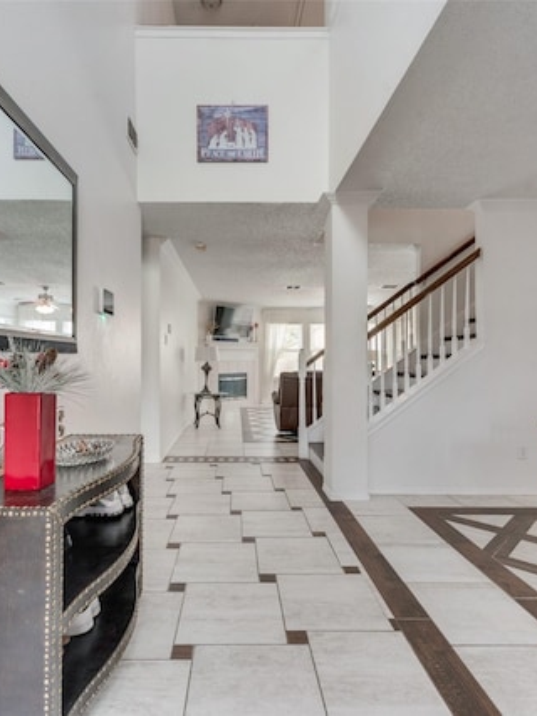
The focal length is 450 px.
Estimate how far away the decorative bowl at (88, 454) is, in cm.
170.8
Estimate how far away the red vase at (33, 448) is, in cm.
131.4
